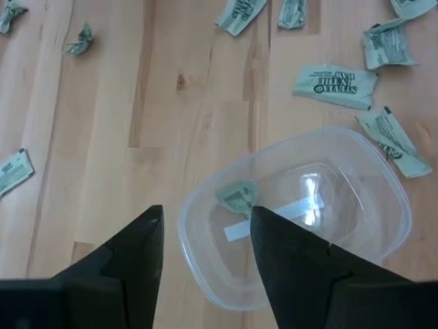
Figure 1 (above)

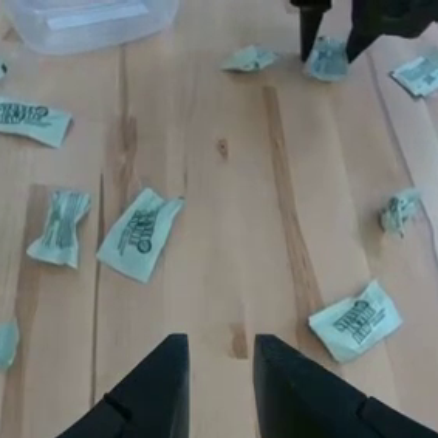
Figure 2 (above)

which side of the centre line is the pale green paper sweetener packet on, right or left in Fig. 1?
right
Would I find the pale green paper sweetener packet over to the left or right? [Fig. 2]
left
